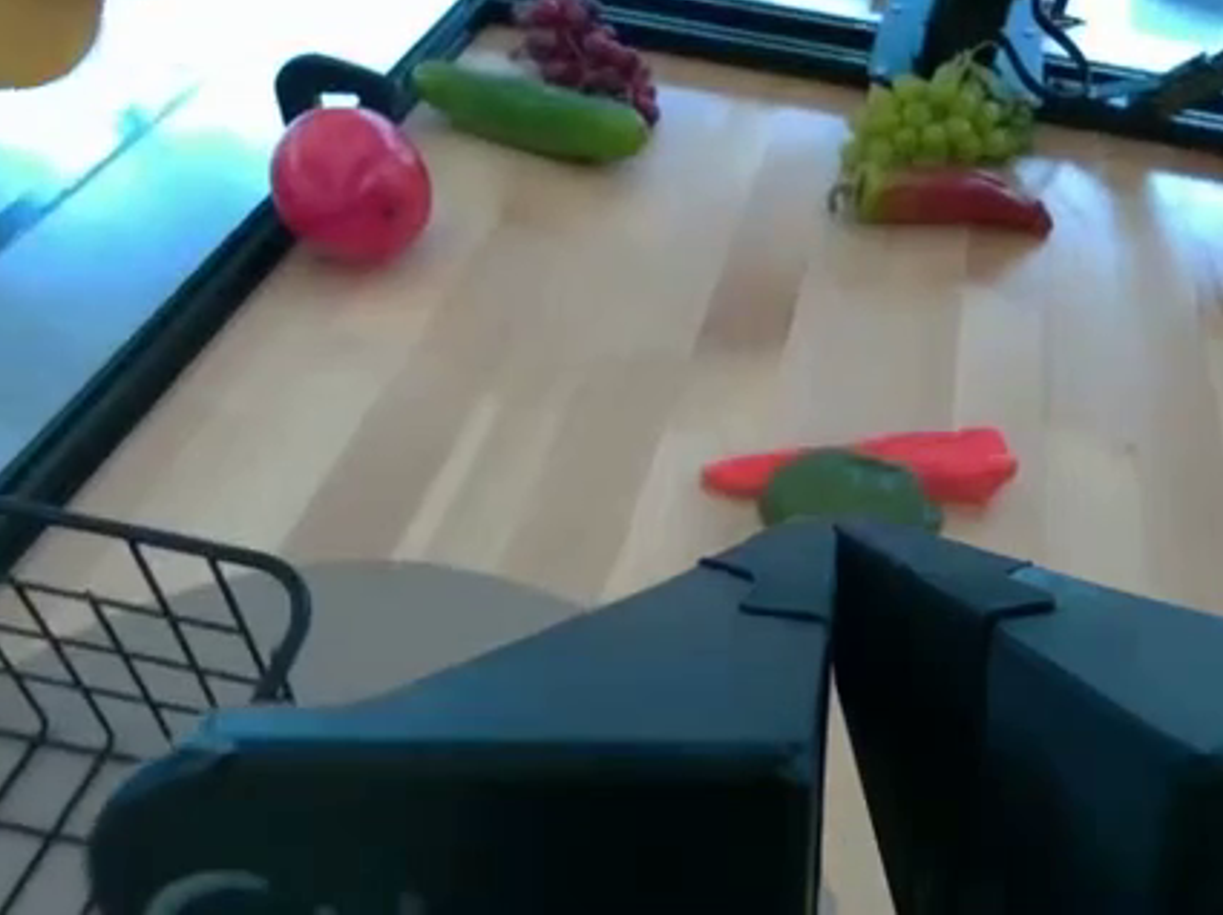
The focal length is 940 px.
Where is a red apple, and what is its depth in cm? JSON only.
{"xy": [355, 185], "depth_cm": 49.9}
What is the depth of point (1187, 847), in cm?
4.3
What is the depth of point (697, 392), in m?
0.49
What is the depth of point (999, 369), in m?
0.52
